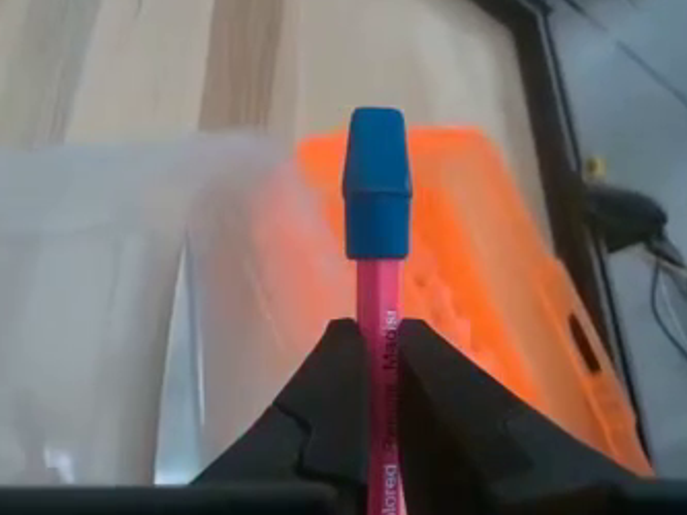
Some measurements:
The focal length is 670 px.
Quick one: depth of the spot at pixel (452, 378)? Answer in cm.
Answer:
8.5
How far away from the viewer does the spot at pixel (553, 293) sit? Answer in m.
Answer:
0.307
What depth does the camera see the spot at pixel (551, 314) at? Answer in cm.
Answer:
30.6
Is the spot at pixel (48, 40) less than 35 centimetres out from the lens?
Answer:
Yes
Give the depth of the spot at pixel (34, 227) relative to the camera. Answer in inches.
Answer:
7.2
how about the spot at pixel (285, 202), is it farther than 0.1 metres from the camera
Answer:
Yes
